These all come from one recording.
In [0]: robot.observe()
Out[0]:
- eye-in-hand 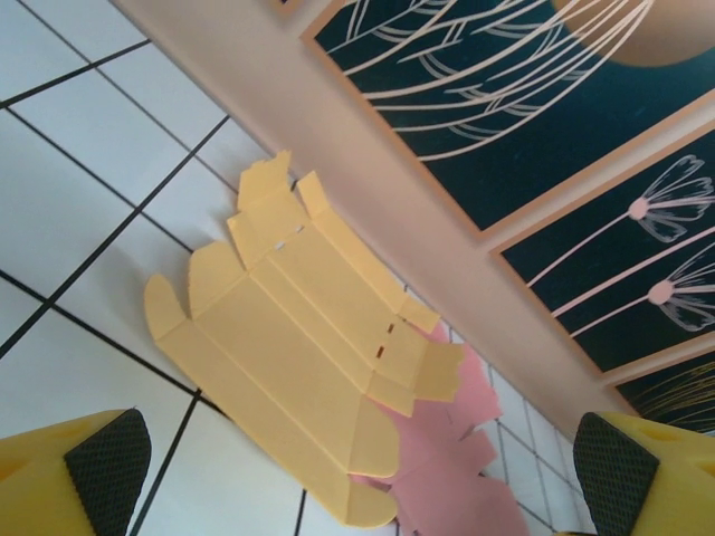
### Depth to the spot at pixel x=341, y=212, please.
57.3 cm.

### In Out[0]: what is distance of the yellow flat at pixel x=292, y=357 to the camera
35.5 cm.

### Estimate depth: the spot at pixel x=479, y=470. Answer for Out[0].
48.7 cm.

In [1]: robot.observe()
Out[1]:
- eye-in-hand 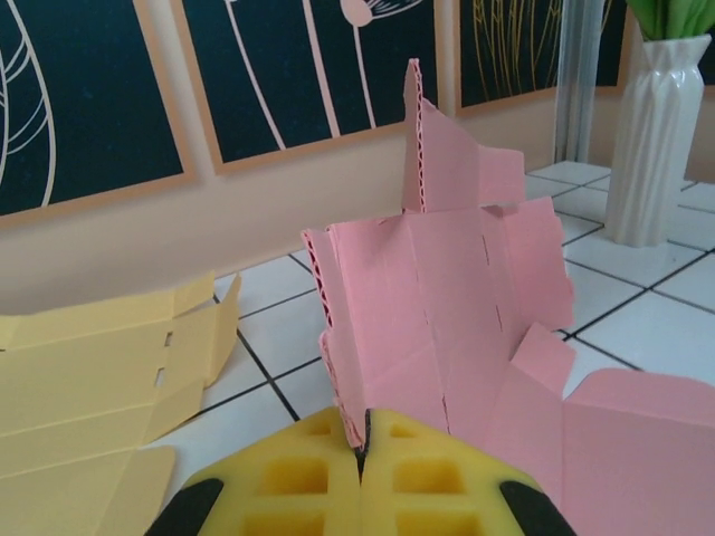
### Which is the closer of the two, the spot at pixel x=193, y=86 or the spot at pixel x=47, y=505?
The spot at pixel x=47, y=505.

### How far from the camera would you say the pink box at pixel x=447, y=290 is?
17.5 cm.

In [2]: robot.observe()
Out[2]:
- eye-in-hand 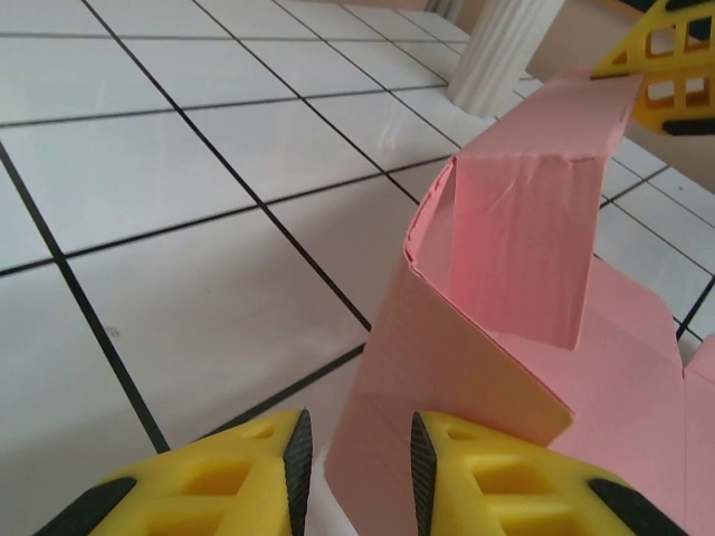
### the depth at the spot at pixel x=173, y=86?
30.1 cm.

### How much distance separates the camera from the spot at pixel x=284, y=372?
17.9 cm.

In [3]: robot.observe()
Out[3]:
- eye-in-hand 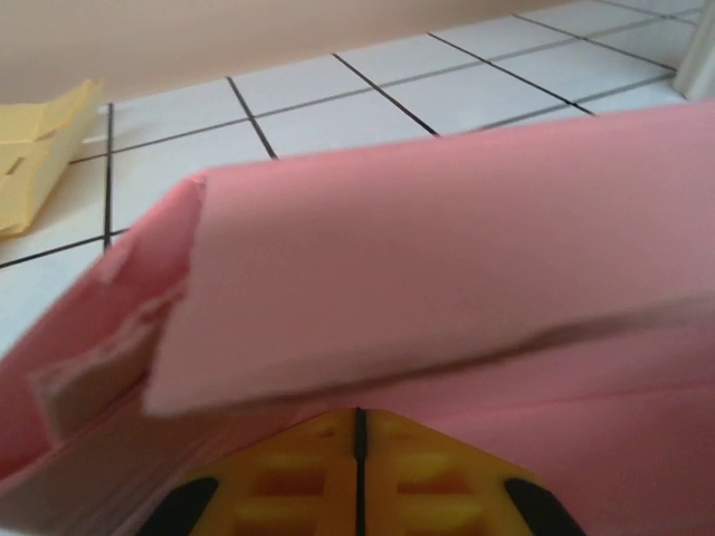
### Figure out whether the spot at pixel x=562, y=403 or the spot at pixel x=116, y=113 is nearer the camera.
The spot at pixel x=562, y=403.

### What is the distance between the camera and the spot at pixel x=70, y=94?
30.3 cm.

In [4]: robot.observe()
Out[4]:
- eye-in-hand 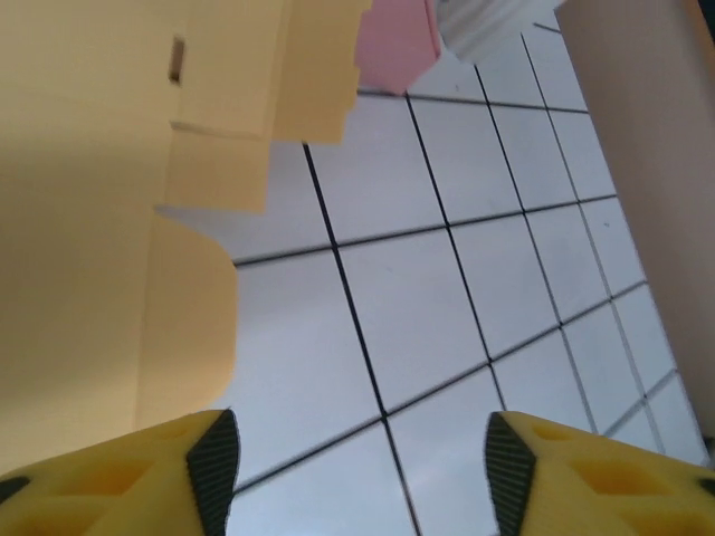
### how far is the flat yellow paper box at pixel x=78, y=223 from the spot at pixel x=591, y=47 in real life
58.1 cm.

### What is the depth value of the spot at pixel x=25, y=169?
17.7 cm.

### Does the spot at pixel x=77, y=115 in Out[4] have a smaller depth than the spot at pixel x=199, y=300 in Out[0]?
Yes.

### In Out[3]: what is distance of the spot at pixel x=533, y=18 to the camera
44.3 cm.

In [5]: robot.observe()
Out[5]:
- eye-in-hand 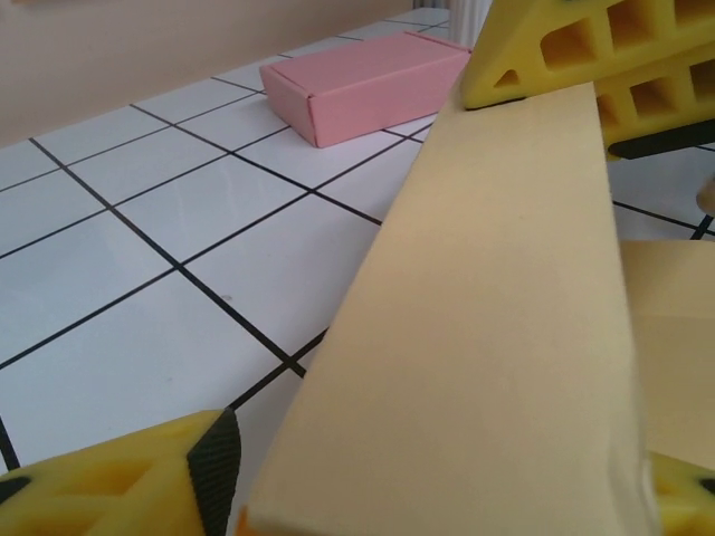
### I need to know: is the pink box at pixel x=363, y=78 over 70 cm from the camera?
No.

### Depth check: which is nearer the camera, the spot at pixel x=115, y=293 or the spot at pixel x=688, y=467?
The spot at pixel x=688, y=467.

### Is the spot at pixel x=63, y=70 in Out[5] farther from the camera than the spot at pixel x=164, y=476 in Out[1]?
Yes.

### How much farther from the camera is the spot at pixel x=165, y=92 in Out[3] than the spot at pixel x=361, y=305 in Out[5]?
30.4 cm.

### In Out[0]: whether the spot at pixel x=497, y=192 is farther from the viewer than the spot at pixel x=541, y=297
No.

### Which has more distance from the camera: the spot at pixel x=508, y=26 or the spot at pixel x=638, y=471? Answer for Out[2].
The spot at pixel x=508, y=26.

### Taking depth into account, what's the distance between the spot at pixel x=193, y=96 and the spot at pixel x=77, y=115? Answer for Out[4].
5.5 cm.

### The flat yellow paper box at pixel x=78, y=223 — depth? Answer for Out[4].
18.4 cm.

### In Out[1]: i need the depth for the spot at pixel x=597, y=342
31.5 cm.

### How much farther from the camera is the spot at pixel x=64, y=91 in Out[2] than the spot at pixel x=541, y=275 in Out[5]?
19.7 cm.

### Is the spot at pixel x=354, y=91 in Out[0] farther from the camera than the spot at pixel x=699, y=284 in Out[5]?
Yes.

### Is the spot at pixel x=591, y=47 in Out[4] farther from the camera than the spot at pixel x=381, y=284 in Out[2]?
Yes.

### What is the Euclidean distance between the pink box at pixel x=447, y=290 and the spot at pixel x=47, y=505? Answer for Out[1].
25.2 cm.

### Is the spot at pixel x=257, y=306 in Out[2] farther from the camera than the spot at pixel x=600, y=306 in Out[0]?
No.

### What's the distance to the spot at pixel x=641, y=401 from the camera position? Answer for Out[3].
13.6 cm.

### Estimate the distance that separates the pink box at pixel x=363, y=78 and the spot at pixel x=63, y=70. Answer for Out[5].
32.7 cm.

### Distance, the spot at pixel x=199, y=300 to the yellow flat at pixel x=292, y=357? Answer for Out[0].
9.0 cm.

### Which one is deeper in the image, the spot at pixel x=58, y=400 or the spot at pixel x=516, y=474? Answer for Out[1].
The spot at pixel x=58, y=400.

